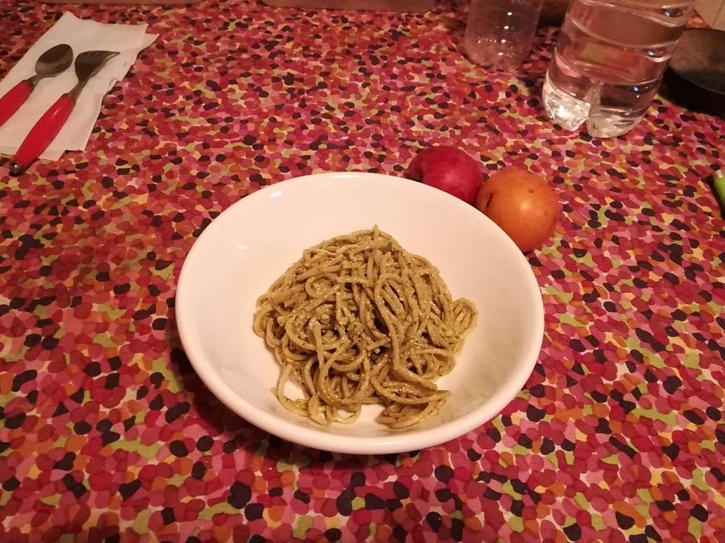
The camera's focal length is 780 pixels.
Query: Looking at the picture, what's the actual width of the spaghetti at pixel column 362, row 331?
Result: Just about 12.7 cm.
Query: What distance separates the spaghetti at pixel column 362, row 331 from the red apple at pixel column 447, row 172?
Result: It's about 15.1 cm.
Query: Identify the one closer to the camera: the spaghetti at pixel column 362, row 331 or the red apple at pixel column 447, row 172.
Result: It looks like the spaghetti is nearer.
